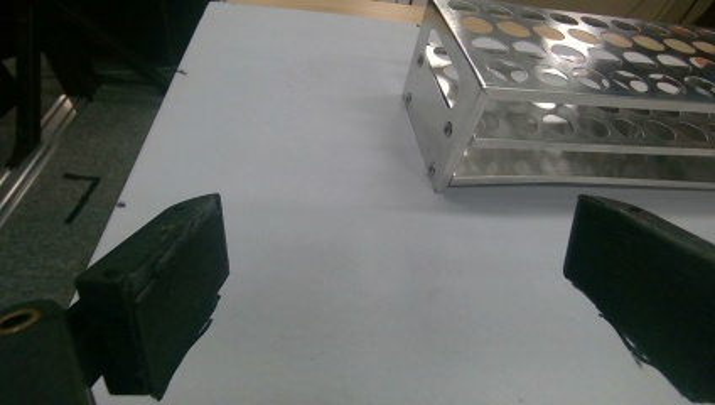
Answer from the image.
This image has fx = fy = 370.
1. Please tell me the depth of the silver metal rack @ 572,93 as seen from the camera.
17.4 cm.
2. Camera-to-point at 375,280 range?
17.6 cm.
3. Which one is farther, camera-wise: the point at 683,151 or the point at 100,75?
The point at 100,75.
4. Give the depth of the point at 280,289 relative to the camera.
16.6 cm.
5. Which is nearer in depth, the point at 327,132 or the point at 366,220?
The point at 366,220.
6. Check: the point at 66,85 nearer than 200 cm to camera? True or false?
True.
7. From the point at 280,289, how far is the point at 66,85?
144.8 cm.
